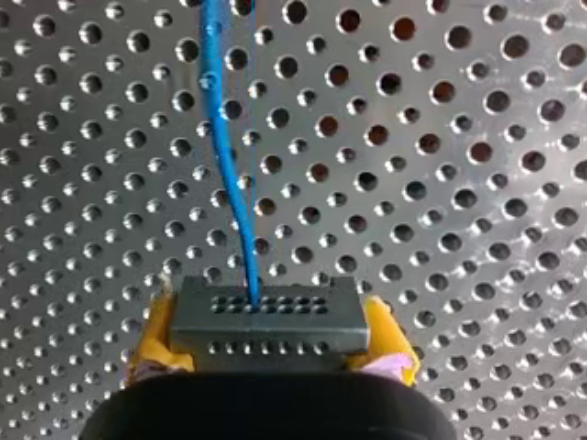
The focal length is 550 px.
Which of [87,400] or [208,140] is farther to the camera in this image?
[87,400]

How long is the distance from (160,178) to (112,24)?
0.065m

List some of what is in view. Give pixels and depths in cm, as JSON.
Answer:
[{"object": "connector", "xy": [268, 318], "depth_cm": 11.6}, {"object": "perforated table", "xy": [465, 184], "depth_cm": 22.8}]

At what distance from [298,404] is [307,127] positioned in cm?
16.3

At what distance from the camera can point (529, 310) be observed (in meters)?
0.249

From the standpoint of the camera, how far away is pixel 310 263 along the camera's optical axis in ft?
0.826

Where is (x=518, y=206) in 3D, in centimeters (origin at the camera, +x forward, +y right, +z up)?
(23.3, 9.2, 0.6)

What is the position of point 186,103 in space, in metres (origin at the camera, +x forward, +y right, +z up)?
(0.232, -0.045, 0.049)

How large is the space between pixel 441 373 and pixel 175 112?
17.3cm

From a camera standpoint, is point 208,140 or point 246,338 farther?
point 208,140

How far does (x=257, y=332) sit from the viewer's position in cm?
11.3

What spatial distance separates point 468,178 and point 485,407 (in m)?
0.121

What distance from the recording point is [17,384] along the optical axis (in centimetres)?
30.6

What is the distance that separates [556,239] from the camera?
23.4cm

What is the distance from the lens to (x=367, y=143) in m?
0.226

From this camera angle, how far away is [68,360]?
0.964 ft

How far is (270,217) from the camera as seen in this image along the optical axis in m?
0.245

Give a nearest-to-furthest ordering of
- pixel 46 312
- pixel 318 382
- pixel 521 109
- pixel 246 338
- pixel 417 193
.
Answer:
pixel 318 382
pixel 246 338
pixel 521 109
pixel 417 193
pixel 46 312
